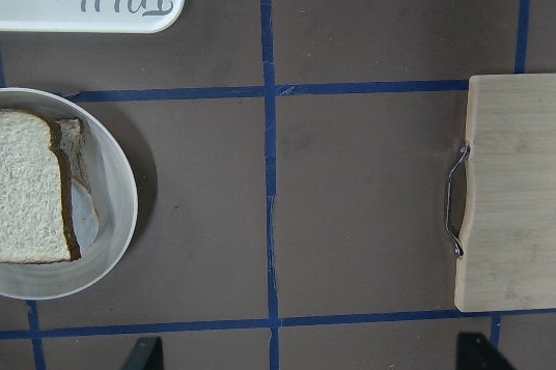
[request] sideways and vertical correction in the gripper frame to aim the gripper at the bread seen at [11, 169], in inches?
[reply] To center the bread seen at [11, 169] on the tool axis, the gripper moves 9.4 in to the left and 1.2 in up.
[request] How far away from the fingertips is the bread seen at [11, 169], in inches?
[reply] Straight-line range from the fingertips to the bread seen at [11, 169]: 14.1 in.
